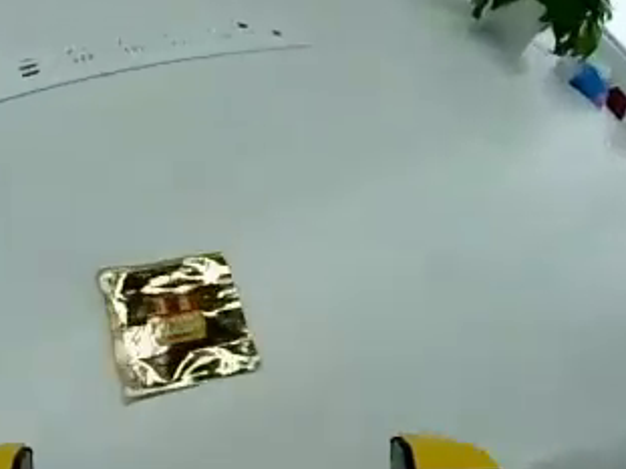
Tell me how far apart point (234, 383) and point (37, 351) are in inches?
3.49

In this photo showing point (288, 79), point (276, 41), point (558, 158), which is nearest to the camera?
point (288, 79)

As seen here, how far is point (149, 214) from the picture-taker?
210mm

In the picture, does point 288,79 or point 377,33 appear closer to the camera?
point 288,79

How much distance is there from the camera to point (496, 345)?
0.26 meters

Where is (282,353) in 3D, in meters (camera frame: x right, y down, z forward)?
(-0.013, 0.056, 0.196)

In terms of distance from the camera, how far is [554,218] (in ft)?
1.27

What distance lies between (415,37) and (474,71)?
0.09 metres

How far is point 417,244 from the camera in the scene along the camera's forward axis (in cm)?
27.6

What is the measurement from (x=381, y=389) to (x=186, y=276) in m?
0.11

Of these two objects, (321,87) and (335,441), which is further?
(321,87)

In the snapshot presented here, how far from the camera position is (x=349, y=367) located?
8.08 inches

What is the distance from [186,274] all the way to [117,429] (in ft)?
0.27

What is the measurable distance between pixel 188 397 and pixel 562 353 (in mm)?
277

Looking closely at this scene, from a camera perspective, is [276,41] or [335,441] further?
[276,41]

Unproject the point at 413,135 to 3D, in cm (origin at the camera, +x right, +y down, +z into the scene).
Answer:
(8.9, -8.3, 35.5)

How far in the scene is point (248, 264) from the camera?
216 mm

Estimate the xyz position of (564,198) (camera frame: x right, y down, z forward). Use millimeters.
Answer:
(296, -42, 430)

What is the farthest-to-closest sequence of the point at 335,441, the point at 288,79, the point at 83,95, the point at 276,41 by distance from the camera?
1. the point at 276,41
2. the point at 288,79
3. the point at 83,95
4. the point at 335,441

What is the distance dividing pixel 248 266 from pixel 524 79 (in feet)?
2.15

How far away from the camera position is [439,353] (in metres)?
0.23

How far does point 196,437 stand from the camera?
0.16 metres

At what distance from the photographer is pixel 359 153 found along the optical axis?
0.31 meters
